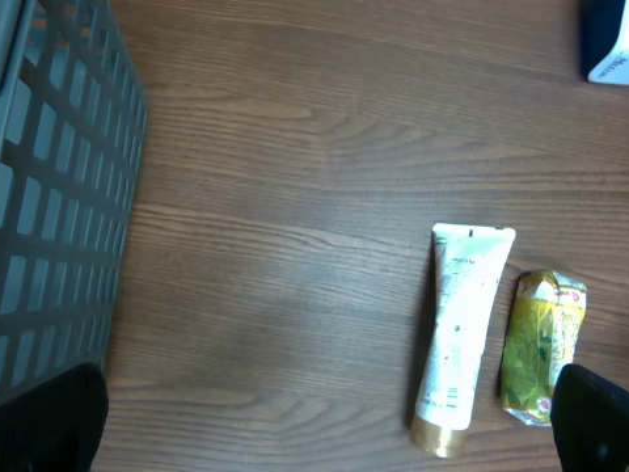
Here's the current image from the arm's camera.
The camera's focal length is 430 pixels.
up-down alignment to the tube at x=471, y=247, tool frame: down: 11 cm
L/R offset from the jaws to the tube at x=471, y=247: right: 14 cm
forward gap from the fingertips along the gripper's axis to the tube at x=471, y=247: 28 cm
